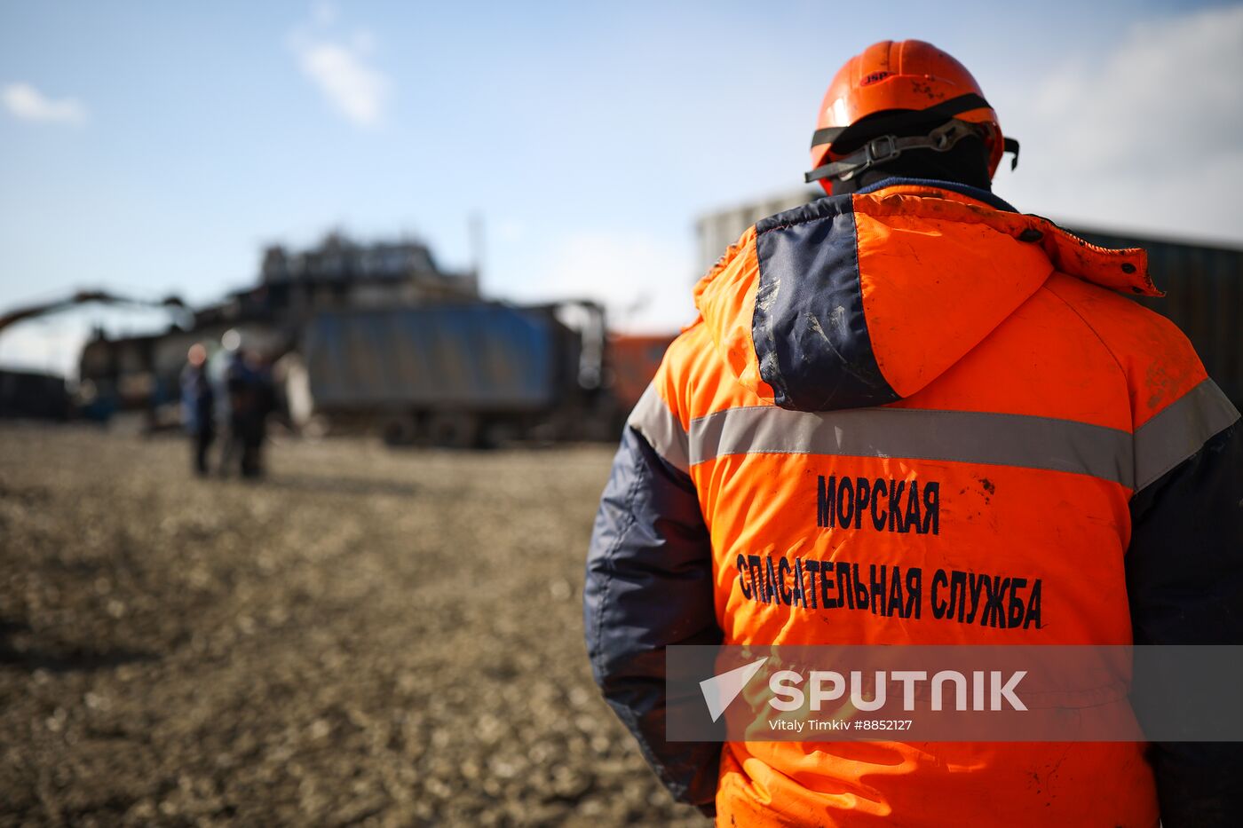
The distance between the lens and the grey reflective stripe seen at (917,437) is 89.1 cm.
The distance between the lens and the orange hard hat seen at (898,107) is 104.8 cm.
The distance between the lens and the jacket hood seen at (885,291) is 84.3 cm.
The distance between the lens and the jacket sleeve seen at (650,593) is 106.8 cm.
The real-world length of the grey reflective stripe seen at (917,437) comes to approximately 42.4 cm.
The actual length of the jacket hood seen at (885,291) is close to 41.9 cm.
